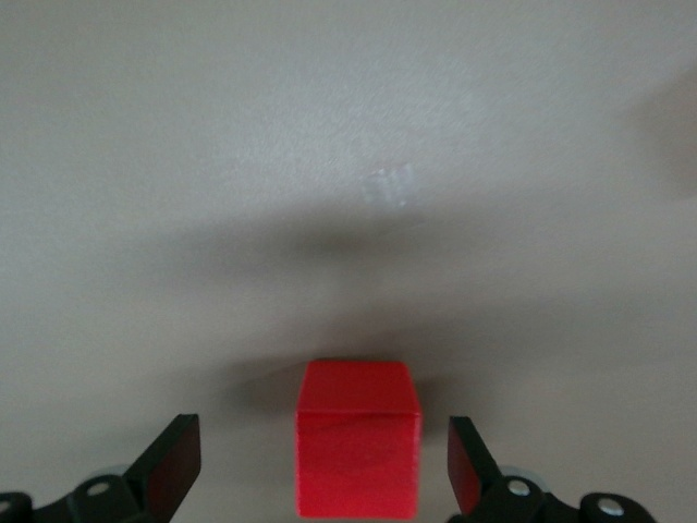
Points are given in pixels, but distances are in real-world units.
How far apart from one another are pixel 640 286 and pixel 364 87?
156 mm

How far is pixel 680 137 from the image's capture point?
0.18 metres

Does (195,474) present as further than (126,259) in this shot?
No

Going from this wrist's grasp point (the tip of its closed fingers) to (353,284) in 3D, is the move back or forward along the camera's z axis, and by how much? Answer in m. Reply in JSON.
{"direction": "forward", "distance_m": 0.029}

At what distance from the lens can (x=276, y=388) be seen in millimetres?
204

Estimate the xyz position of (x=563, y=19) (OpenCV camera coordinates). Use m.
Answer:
(0.087, -0.102, 0.172)

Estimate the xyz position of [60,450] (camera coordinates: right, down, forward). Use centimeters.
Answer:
(-14.6, 9.2, 20.9)

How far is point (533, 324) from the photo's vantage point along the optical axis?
19.8cm

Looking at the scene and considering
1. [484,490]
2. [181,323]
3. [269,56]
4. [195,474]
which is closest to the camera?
[484,490]

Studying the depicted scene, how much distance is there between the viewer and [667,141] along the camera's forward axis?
182 millimetres

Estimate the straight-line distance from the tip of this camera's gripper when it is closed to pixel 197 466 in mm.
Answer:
48

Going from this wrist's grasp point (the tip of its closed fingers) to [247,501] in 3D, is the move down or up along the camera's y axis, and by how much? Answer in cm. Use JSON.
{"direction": "down", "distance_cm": 5.9}

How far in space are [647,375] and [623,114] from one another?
0.12 meters

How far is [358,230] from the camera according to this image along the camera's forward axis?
18.9cm

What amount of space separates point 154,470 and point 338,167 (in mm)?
129

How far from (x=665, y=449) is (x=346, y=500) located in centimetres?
17.0

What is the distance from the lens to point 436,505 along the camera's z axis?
0.714ft

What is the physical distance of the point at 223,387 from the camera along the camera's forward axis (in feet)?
0.67

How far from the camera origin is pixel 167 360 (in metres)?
0.20

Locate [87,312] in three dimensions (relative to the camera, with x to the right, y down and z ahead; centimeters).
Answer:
(-12.3, 2.1, 19.5)

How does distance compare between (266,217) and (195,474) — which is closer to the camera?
(195,474)

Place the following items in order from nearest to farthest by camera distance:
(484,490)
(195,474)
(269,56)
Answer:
(484,490) < (195,474) < (269,56)

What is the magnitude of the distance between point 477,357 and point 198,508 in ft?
0.53

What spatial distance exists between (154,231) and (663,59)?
0.23m

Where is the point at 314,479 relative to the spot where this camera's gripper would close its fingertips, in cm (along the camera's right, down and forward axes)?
(-0.4, 1.7, -0.8)

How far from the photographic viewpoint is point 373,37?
0.17 metres
